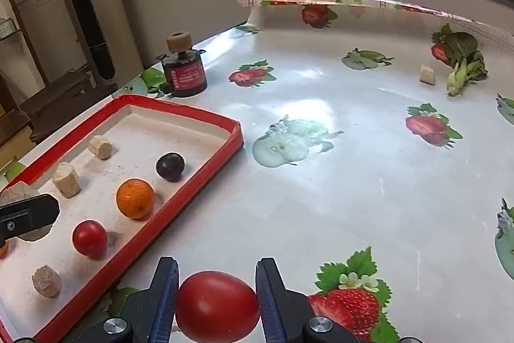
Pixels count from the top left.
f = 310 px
How far apart, point to point, are the tray at 143,129 and the small orange at 135,195?
Close to 5.9 in.
what depth is the small orange at 135,195 at
Depth: 10.6 in.
Any idea how wide the small orange at 135,195 is?
Maybe 1.4 in.
Tell me the distance between the camera and the red tomato at 216,307.
Approximately 4.4 in.
